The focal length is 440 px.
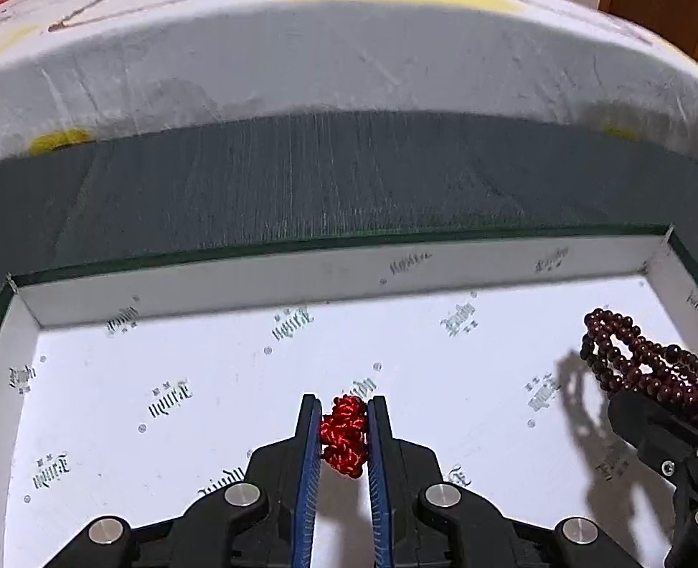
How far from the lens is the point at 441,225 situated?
9.99 inches

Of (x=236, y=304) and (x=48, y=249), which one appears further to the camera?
(x=48, y=249)

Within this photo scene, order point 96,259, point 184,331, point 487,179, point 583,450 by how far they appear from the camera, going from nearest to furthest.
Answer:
point 583,450 → point 184,331 → point 96,259 → point 487,179

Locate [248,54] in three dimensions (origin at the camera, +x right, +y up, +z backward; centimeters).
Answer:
(-8.2, 19.0, -32.4)

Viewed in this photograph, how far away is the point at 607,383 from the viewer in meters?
0.141

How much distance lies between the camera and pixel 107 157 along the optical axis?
0.998 ft

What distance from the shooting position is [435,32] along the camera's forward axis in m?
0.327

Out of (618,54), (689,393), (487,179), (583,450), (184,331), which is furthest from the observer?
(618,54)

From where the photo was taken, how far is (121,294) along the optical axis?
168mm

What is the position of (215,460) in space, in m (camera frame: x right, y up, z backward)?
(-0.047, -0.061, -0.141)

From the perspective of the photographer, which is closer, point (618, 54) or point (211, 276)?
point (211, 276)

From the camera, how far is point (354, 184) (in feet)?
0.906

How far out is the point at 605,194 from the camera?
0.287m

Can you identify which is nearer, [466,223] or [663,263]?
[663,263]

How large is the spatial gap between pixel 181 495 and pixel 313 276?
0.324ft

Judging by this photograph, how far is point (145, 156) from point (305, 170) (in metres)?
0.127

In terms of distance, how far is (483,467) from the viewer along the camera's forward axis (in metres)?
0.143

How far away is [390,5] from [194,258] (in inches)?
11.21

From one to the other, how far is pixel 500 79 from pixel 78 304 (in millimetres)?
368

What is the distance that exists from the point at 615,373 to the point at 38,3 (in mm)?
1057

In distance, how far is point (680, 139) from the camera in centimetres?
39.4

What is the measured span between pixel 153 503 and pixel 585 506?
0.155m

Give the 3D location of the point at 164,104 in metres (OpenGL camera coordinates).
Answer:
(-0.157, 0.156, -0.335)
